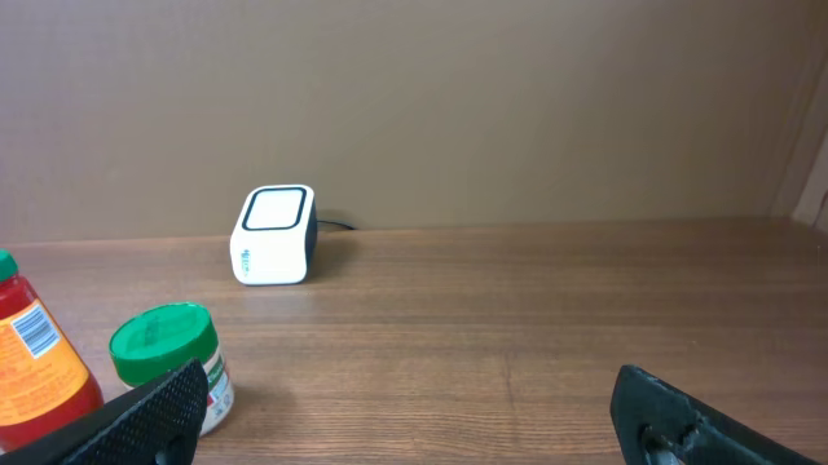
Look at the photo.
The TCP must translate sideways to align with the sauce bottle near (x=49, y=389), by 23.8 cm to the left.
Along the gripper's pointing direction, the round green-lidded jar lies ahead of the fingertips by 15.9 cm.
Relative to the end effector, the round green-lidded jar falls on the left.
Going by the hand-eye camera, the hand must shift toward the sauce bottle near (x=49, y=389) down.
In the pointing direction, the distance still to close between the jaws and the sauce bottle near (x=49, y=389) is 13.2 cm.
